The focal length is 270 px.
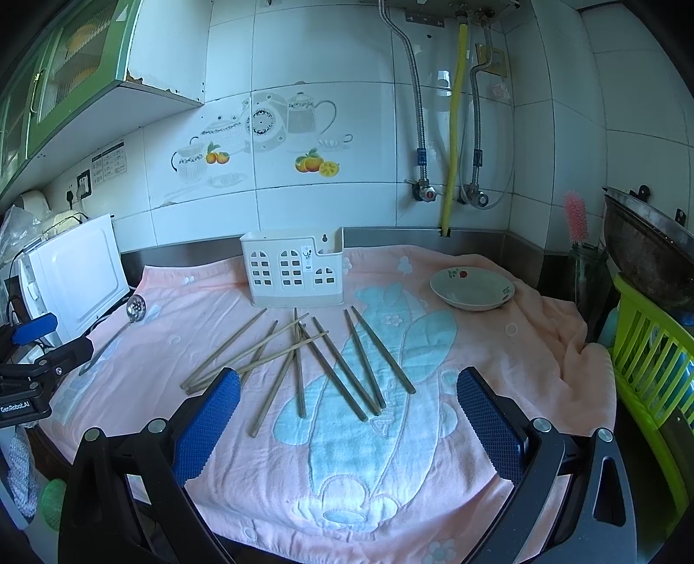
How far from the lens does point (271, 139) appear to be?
1.690 ft

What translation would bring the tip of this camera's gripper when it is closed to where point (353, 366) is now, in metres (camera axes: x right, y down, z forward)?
(0.009, 0.064, 0.240)

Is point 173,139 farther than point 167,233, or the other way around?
point 167,233

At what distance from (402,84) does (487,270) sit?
48.0 centimetres

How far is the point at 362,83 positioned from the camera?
1.509 ft

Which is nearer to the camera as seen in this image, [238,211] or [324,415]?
[324,415]

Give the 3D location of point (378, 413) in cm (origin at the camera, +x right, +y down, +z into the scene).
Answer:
(3.7, 13.8, 28.9)

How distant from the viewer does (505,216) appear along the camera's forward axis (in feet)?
1.985

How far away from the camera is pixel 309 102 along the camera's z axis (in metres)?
0.479

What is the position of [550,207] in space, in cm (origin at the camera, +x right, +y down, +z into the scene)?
(45.1, -19.5, 43.8)

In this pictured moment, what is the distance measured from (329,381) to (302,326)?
131 mm

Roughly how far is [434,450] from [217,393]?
0.246 m

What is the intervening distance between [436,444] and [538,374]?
19.4 cm

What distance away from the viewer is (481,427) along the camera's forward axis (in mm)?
81

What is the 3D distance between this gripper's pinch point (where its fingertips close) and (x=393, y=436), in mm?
185

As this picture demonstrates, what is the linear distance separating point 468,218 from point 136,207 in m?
0.910

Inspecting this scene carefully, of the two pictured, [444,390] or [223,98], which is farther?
[223,98]

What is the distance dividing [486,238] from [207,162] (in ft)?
2.377

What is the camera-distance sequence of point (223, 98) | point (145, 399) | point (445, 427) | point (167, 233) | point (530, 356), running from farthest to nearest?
point (167, 233) → point (223, 98) → point (530, 356) → point (145, 399) → point (445, 427)

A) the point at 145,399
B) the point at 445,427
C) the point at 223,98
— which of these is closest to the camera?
the point at 445,427

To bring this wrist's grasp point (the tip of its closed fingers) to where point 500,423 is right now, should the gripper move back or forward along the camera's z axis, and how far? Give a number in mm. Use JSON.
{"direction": "back", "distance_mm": 61}

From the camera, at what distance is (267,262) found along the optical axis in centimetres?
48.3

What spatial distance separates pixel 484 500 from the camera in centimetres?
18.1

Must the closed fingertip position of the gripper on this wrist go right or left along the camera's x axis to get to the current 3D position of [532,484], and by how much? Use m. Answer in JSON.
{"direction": "right", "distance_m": 0.044}

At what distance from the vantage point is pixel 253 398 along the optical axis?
313 millimetres

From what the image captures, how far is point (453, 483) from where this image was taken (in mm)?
201

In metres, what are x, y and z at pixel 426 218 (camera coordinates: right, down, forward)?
(0.196, -0.189, 0.613)
